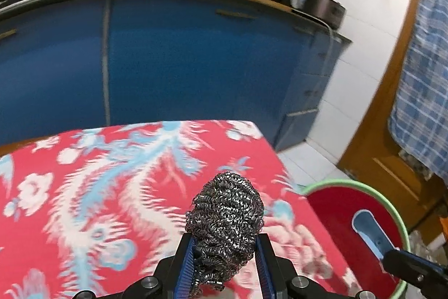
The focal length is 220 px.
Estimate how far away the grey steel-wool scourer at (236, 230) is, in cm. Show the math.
Physical size ≈ 3.9 cm
Edge pixels: (190, 234), (262, 228)
Size in pixels = sqrt((262 - 190)^2 + (234 - 228)^2) = 72 px
Distance = focal length * physical size / size in pixels = 220 * 3.9 / 72 = 11.9 cm
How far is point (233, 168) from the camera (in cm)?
30.4
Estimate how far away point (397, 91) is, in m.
0.87
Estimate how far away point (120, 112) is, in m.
0.53
